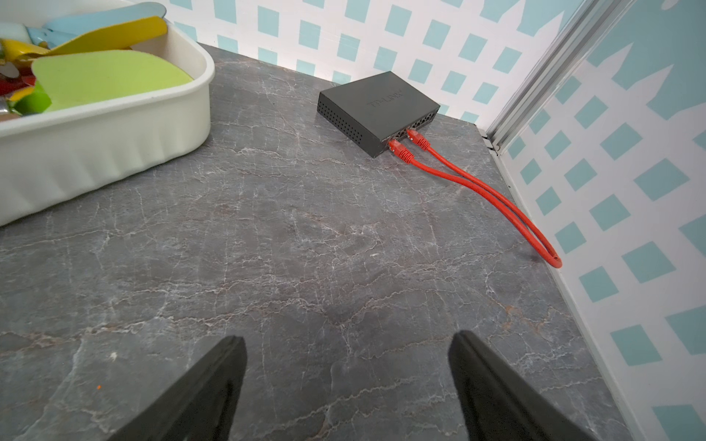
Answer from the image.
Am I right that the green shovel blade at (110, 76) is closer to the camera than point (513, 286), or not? yep
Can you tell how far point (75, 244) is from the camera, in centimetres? About 16.2 cm.
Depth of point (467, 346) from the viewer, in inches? About 3.4 in.
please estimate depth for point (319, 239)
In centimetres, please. Roughly 21.2 cm from the viewpoint.
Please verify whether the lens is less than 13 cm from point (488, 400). yep
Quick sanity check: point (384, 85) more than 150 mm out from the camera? yep
